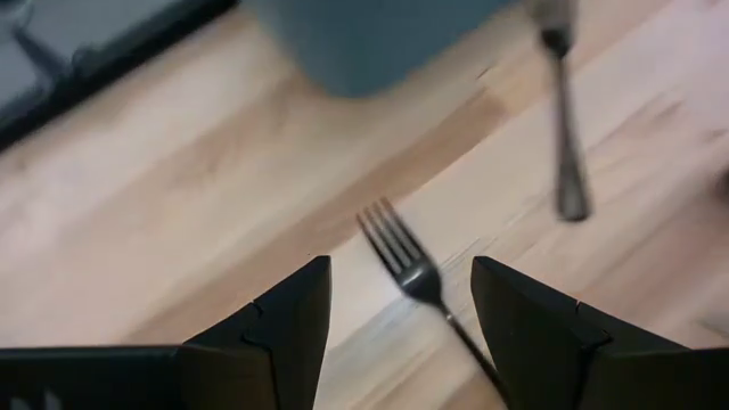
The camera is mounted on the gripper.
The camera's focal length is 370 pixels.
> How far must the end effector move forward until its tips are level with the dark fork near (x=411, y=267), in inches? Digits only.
3.4
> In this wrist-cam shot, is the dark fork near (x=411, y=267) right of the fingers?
Yes.
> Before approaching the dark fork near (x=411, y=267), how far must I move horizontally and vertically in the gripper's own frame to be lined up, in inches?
0.5 to the right and 1.8 down
